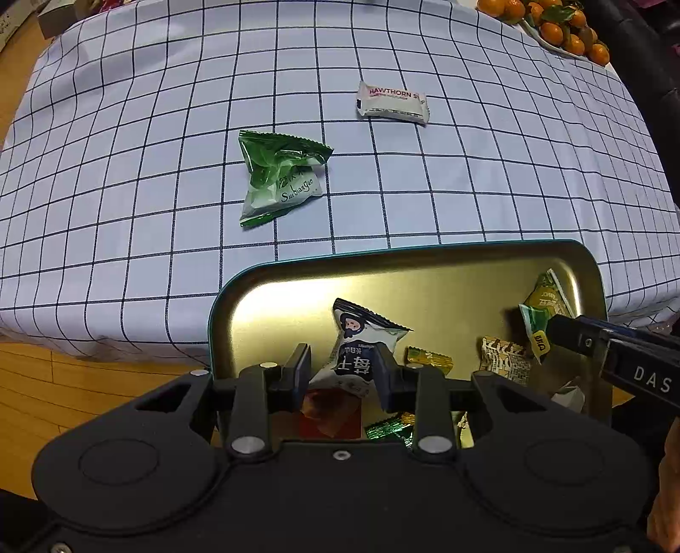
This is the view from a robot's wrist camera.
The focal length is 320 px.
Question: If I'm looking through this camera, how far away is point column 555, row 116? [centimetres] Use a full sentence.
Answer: The camera is separated from point column 555, row 116 by 28.2 centimetres.

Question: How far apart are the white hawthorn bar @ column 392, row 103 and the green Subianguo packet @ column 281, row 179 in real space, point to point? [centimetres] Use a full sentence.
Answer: The 3D distance between the white hawthorn bar @ column 392, row 103 and the green Subianguo packet @ column 281, row 179 comes to 12.5 centimetres.

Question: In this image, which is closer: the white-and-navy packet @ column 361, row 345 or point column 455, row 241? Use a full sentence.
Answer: Of point column 455, row 241 and the white-and-navy packet @ column 361, row 345, the one nearer the lens is the white-and-navy packet @ column 361, row 345.

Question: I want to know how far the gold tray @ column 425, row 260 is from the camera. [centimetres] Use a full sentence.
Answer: In this image, the depth of the gold tray @ column 425, row 260 is roughly 21.5 centimetres.

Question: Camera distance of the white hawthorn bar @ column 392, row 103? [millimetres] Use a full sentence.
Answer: The camera sees the white hawthorn bar @ column 392, row 103 at a depth of 242 millimetres.

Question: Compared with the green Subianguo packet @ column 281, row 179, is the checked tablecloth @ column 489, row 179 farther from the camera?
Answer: Yes

